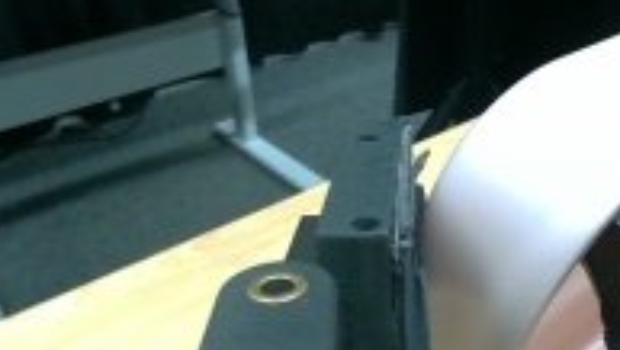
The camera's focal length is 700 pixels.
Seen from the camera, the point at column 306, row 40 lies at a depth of 101.6 inches.
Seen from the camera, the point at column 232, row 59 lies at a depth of 74.3 inches.
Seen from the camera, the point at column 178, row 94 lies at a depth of 95.2 inches.
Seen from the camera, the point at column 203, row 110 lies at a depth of 91.1 inches.
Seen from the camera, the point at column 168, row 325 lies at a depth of 19.0 inches.
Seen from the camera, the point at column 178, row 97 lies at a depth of 94.6 inches.
